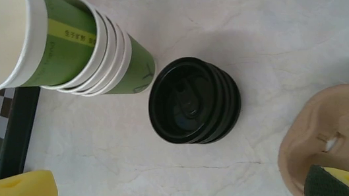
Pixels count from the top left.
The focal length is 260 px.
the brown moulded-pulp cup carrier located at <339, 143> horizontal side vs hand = Right.
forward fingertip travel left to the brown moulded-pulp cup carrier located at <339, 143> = 11.8 cm.
